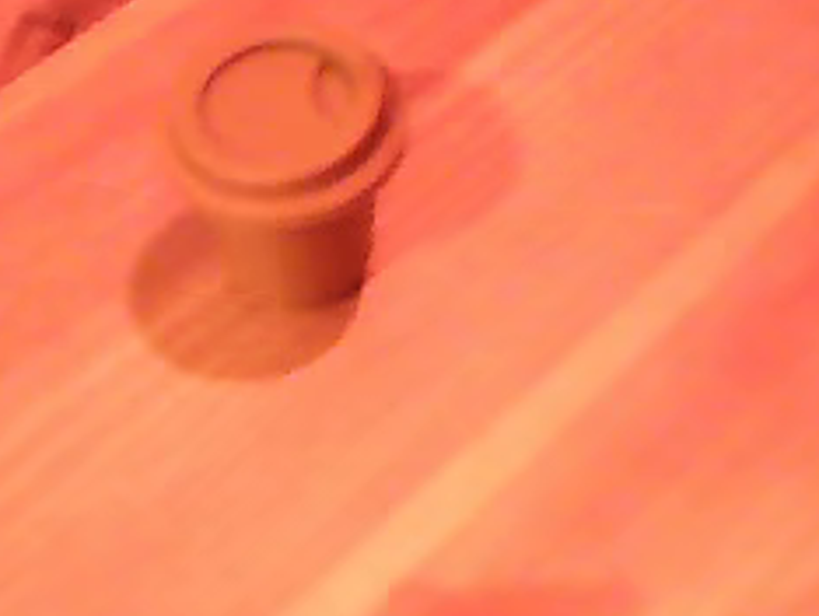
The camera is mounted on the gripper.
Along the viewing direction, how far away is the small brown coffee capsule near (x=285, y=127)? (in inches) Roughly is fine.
7 in
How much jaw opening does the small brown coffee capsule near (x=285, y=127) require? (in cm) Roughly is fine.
3 cm
